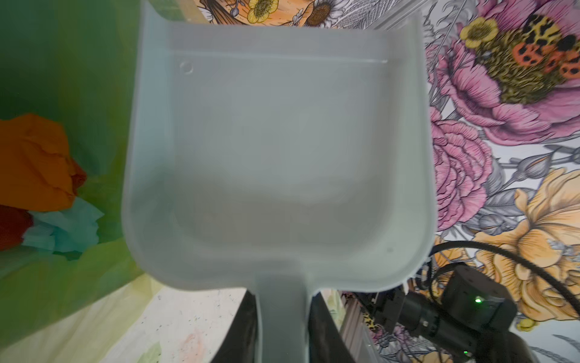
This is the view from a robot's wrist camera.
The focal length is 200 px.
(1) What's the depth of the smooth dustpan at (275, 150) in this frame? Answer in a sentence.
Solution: In camera coordinates, the smooth dustpan at (275, 150) has a depth of 3.3 in.
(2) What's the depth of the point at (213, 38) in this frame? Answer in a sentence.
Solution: In camera coordinates, the point at (213, 38) has a depth of 3.4 in.
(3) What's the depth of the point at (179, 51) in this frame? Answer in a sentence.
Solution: In camera coordinates, the point at (179, 51) has a depth of 3.4 in.
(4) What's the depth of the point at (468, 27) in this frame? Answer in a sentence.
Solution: In camera coordinates, the point at (468, 27) has a depth of 19.2 in.
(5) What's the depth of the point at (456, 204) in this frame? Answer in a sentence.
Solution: In camera coordinates, the point at (456, 204) has a depth of 21.9 in.
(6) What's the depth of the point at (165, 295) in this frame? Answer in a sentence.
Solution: In camera coordinates, the point at (165, 295) has a depth of 12.4 in.
